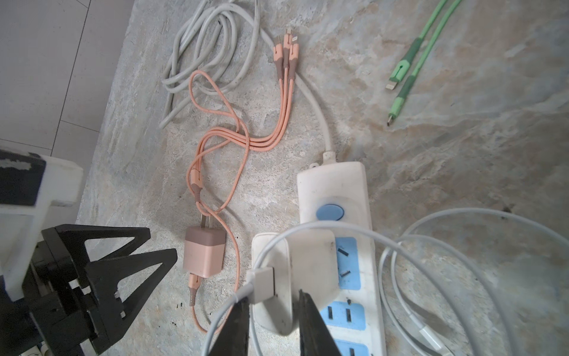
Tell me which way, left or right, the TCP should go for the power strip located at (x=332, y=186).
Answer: From what I can see, right.
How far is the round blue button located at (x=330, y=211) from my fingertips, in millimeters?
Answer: Close to 80 millimeters.
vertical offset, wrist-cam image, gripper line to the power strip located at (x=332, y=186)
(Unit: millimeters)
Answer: Roughly 22 millimeters up.
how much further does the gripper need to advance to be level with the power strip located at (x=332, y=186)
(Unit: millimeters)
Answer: Looks like 76 millimeters.
